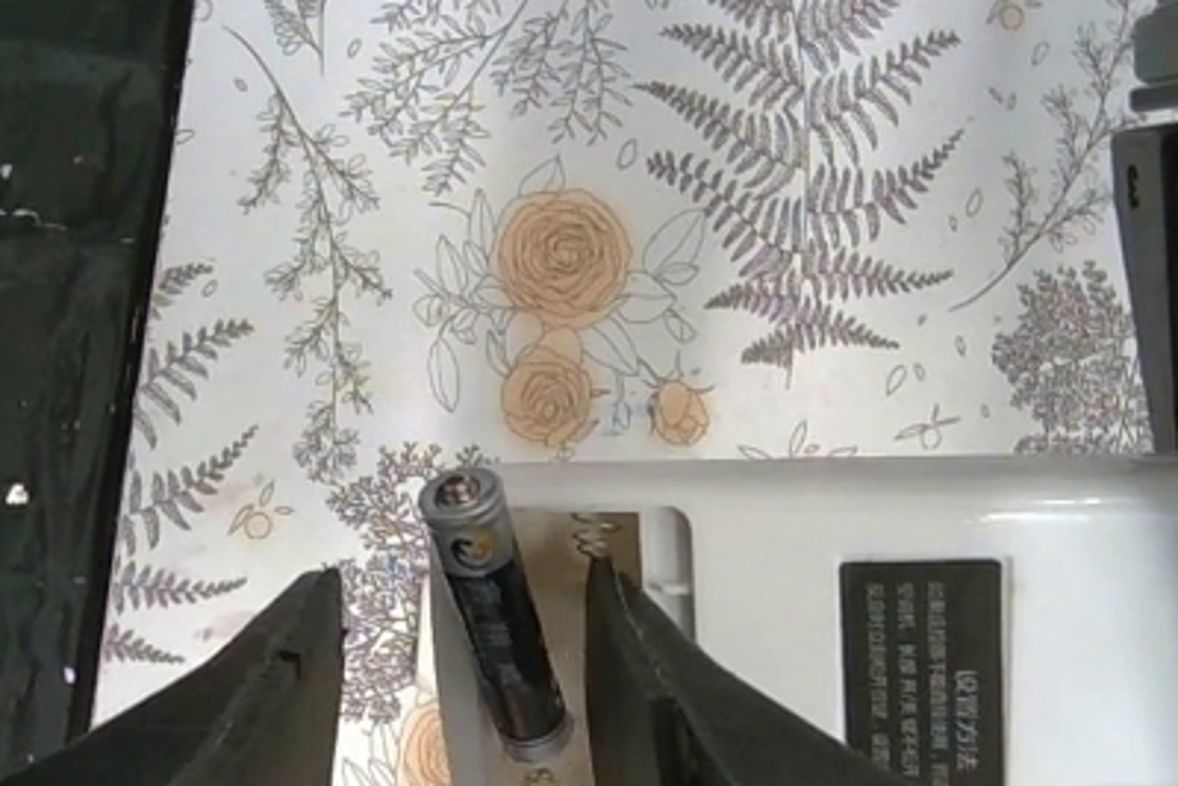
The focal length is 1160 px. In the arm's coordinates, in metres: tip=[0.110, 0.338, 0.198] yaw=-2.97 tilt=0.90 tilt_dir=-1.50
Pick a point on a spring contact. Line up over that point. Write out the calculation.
Spring contact: pixel (614, 549)
Where the gripper would land: (464, 594)
Gap right in the picture ≈ 0.016 m
Gap up in the picture ≈ 0.006 m
Picture right, in the arm's axes = (cos(yaw), sin(yaw)) = (cos(-2.97), sin(-2.97)) = (-0.985, -0.171)
Picture up, in the arm's axes = (-sin(yaw), cos(yaw)) = (0.171, -0.985)
Move = gap right × picture right + gap up × picture up = 0.016 × (-0.985, -0.171) + 0.006 × (0.171, -0.985) = (-0.015, -0.009) m
Goal = tip + move = (0.110, 0.338) + (-0.015, -0.009) = (0.095, 0.329) m
Length of the move = √((-0.015)² + (-0.009)²) = 0.017 m
Lined up already (within 0.02 m)? 0.017 < 0.02, so yes
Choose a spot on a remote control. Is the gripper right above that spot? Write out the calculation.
Remote control: pixel (917, 625)
Where the gripper would land: (464, 594)
Gap right in the picture ≈ 0.047 m
Gap up in the picture ≈ -0.001 m
Picture right, in the arm's axes = (cos(yaw), sin(yaw)) = (cos(-2.97), sin(-2.97)) = (-0.985, -0.171)
Picture up, in the arm's axes = (-sin(yaw), cos(yaw)) = (0.171, -0.985)
Move = gap right × picture right + gap up × picture up = 0.047 × (-0.985, -0.171) + (-0.001) × (0.171, -0.985) = (-0.046, -0.007) m
Goal = tip + move = (0.110, 0.338) + (-0.046, -0.007) = (0.064, 0.331) m
Length of the move = √((-0.046)² + (-0.007)²) = 0.047 m
Lined up (within 0.02 m)? 0.047 ≥ 0.02, so no
